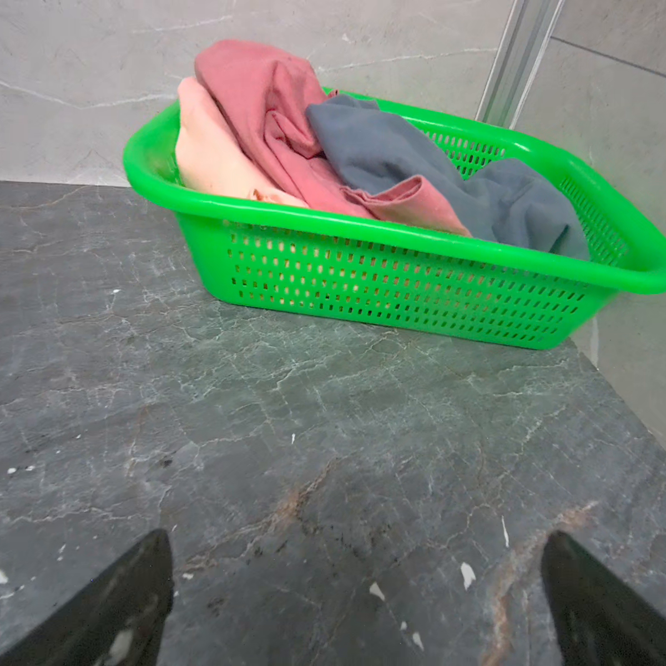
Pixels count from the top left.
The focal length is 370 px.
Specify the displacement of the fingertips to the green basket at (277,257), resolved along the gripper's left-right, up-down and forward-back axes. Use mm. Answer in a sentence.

In the end effector's own frame, reaching the green basket at (277,257) takes a move of 50 mm left, 20 mm up and 173 mm forward.

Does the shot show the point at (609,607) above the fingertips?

No.

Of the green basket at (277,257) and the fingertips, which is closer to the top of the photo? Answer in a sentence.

The green basket at (277,257) is nearer the top of the photo than the fingertips.

